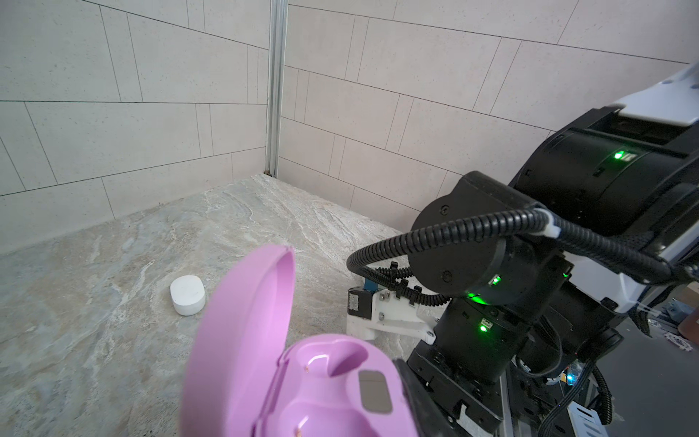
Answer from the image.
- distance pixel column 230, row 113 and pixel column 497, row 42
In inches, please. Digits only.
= 25.7
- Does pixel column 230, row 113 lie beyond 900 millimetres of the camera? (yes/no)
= no
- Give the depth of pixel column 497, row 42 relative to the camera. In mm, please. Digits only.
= 500
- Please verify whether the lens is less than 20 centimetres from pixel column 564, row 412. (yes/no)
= no
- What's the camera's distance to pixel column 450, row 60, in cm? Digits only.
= 54.5
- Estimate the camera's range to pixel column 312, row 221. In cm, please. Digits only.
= 63.4
